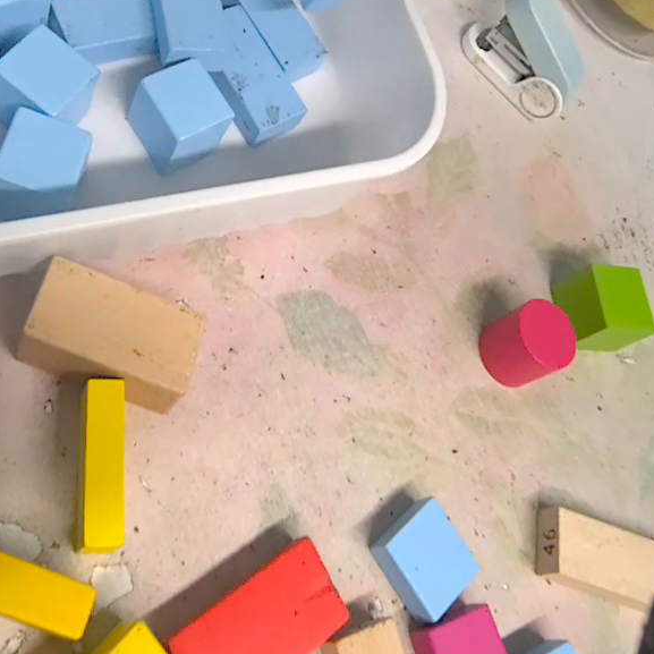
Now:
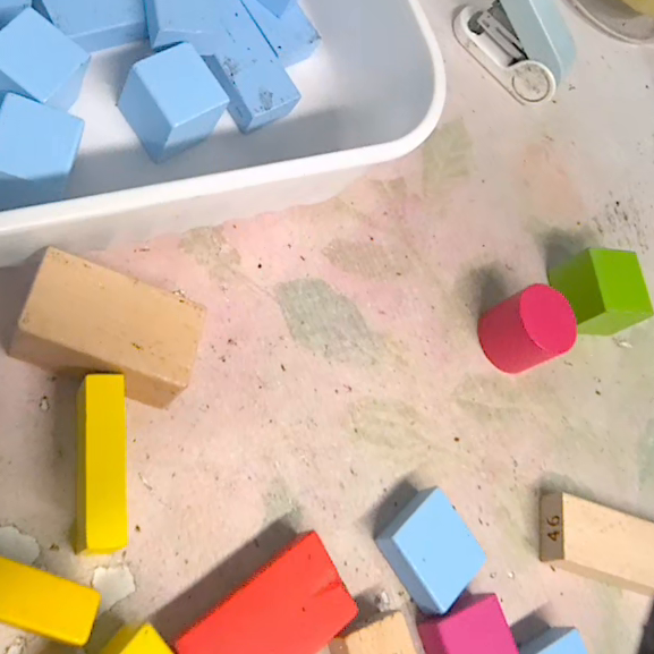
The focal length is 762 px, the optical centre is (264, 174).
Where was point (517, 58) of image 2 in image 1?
[524, 74]
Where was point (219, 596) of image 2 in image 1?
[213, 597]
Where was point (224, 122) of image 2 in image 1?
[231, 136]
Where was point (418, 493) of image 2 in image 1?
[414, 503]
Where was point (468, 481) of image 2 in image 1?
[465, 492]
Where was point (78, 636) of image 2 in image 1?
[75, 631]
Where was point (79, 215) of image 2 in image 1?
[85, 226]
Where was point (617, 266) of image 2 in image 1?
[619, 283]
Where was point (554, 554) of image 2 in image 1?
[550, 568]
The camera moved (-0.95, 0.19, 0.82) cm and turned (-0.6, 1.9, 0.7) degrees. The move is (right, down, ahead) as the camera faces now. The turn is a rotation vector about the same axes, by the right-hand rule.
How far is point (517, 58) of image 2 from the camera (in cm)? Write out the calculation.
In image 1: (524, 74)
Lens distortion: small, but non-square pixels can throw off triangulation
Depth by eye ≈ 41.8 cm
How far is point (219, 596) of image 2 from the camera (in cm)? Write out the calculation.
In image 1: (213, 597)
Lens distortion: small, but non-square pixels can throw off triangulation
Depth by eye ≈ 25.8 cm
